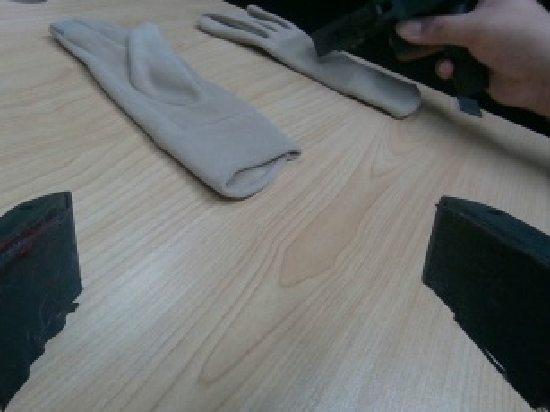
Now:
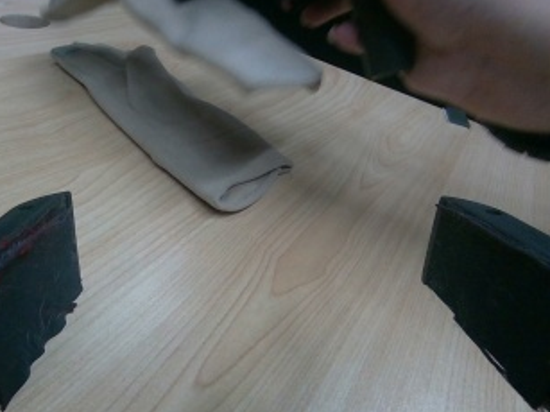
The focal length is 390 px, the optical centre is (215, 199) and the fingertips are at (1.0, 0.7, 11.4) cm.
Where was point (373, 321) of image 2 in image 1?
[385, 316]
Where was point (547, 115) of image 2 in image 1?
out of view
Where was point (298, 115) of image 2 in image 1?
[306, 99]
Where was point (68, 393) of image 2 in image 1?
[64, 388]
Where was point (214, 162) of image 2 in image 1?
[219, 146]
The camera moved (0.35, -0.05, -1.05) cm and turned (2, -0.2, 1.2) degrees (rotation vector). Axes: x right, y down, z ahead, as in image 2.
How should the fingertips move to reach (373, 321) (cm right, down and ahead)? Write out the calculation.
In image 1: (385, 316)
Lens distortion: small
With the camera's turn undone = (385, 316) rotated by (-2, 0.2, -1.2) degrees = (391, 328)
Disparity in x = 391 − 373 = 18 px
Pixels from centre = 391 − 215 = 176 px
Depth = (focal length × move right − pixels from centre × move ahead) / disparity = (390 × 0.35 − 176 × (-1.05)) / 18 = (136.5 − (-184.8)) / 18 = 321.3 / 18 = 17.9 cm
Right of the camera = (x − centre x) × depth / focal length = (373 − 215) × 17.9 / 390 = 7.3 cm
Down from the camera = (y − centre y) × depth / focal length = (321 − 199) × 17.9 / 390 = 5.6 cm
From the fingertips = (right, down, depth) − fingertips = (7.3, 5.6, 17.9) − (1.0, 0.7, 11.4) = (6.3, 4.9, 6.5) cm
Between the fingers? no
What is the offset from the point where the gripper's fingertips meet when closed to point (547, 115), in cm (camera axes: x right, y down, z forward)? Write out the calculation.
In image 1: out of view, so can't triangulate
Estimated depth ≈ 17.1 cm
Right of the camera = (x − centre x) × depth / focal length = (547 − 215) × 17.1 / 390 = 14.6 cm
Down from the camera = (y − centre y) × depth / focal length = (115 − 199) × 17.1 / 390 = -3.7 cm
From the fingertips = (right, down, depth) − fingertips = (14.6, -3.7, 17.1) − (1.0, 0.7, 11.4) = (13.6, -4.4, 5.7) cm
Between the fingers? no
